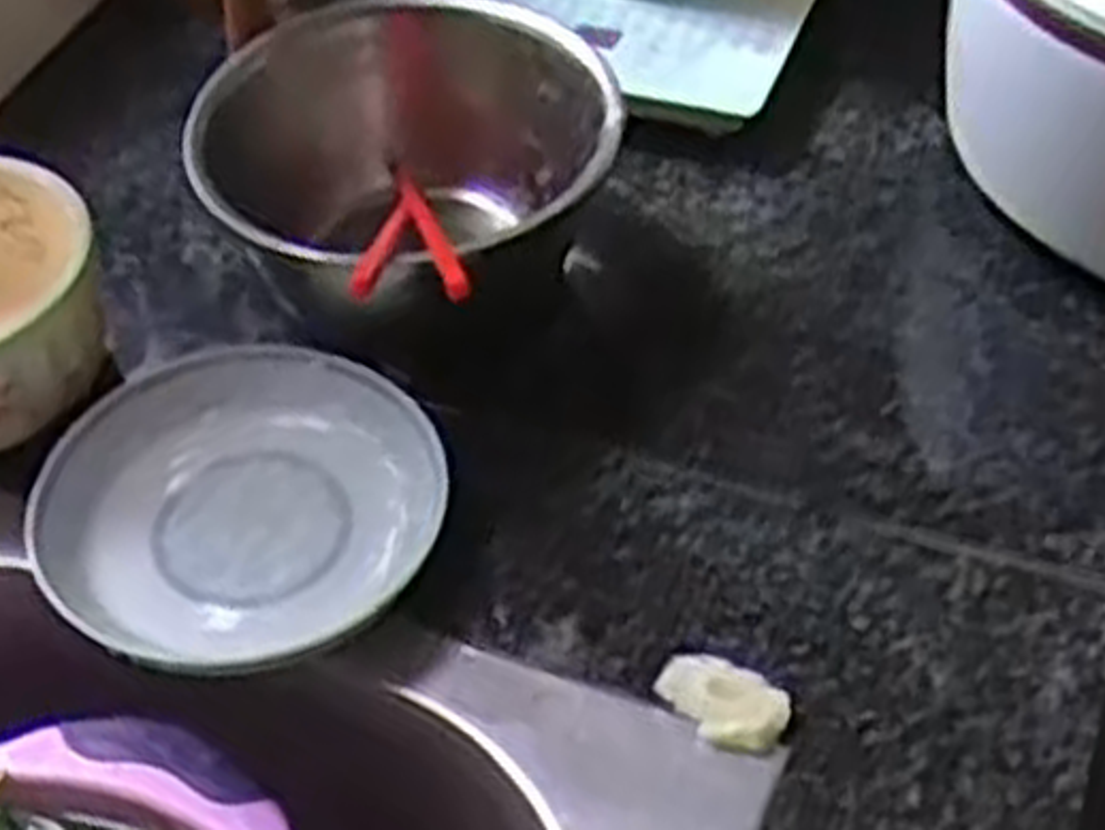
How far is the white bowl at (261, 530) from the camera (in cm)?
63.1
